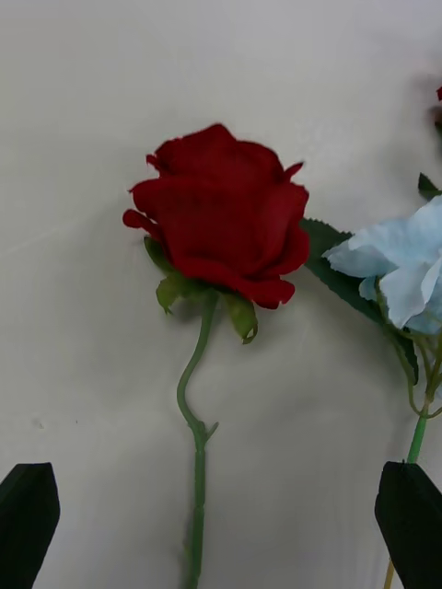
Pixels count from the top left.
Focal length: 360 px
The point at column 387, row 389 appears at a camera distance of 0.232 meters.
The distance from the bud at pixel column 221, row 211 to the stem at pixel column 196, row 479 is 0.140 meters.
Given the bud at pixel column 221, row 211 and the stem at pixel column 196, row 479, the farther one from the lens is the stem.
